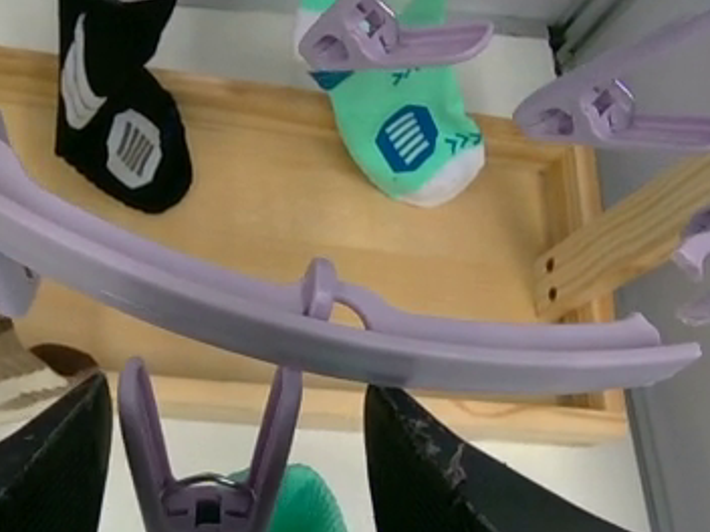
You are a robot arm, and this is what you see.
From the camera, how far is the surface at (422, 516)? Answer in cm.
10.5 cm
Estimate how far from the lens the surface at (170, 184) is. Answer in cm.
54.5 cm
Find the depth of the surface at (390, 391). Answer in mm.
135 mm
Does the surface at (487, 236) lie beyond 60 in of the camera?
no
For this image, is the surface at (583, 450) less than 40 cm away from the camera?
no
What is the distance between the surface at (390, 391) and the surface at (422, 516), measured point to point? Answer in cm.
3.3 cm
